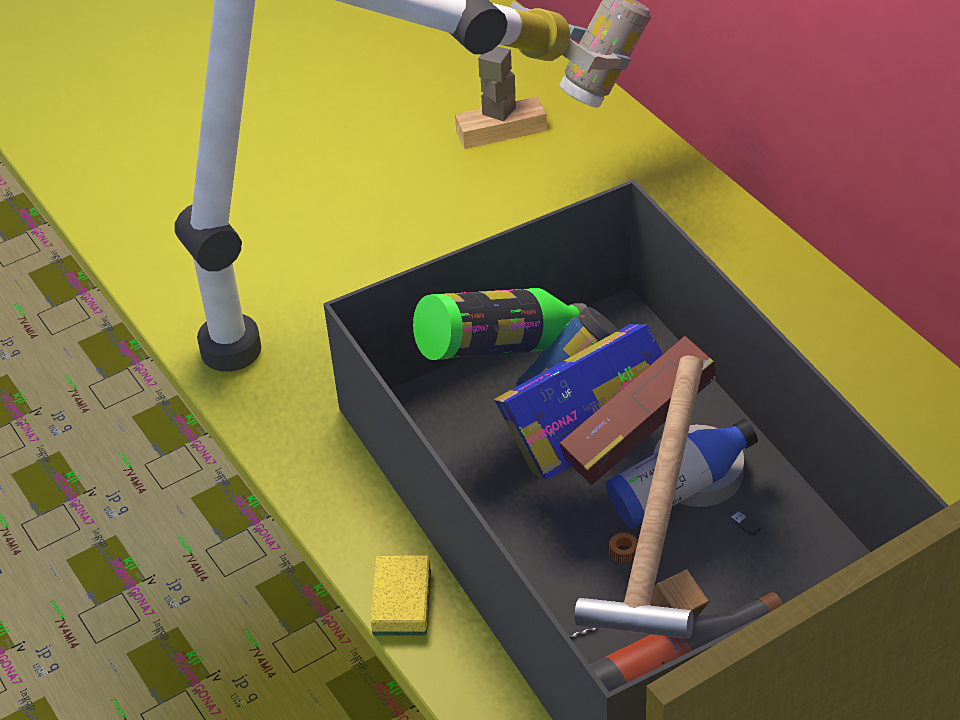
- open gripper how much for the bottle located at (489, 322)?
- Approximately 7 cm
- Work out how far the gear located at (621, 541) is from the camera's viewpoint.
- Approximately 201 cm
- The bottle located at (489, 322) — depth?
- Approximately 200 cm
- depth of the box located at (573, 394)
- Approximately 197 cm
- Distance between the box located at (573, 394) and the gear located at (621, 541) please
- Approximately 17 cm
